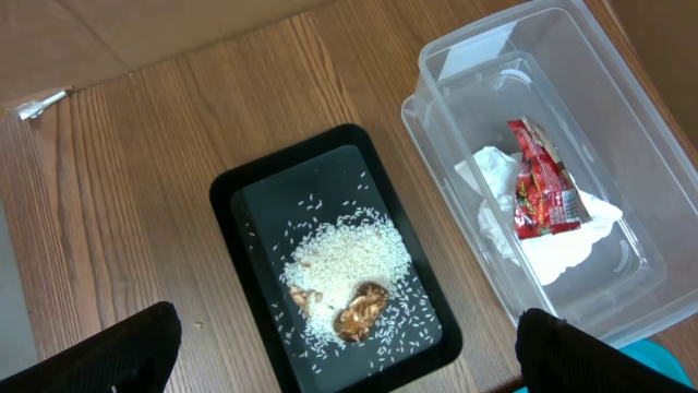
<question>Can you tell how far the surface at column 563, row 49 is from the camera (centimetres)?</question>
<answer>40.1 centimetres</answer>
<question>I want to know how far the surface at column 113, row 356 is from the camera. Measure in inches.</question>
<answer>2.7 inches</answer>
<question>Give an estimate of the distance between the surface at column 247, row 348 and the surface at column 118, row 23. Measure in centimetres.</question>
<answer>37.3 centimetres</answer>
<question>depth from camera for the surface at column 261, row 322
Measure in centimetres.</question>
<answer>38.4 centimetres</answer>
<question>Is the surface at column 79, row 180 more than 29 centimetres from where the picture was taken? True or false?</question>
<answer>true</answer>
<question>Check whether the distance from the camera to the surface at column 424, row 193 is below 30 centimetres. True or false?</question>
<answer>false</answer>
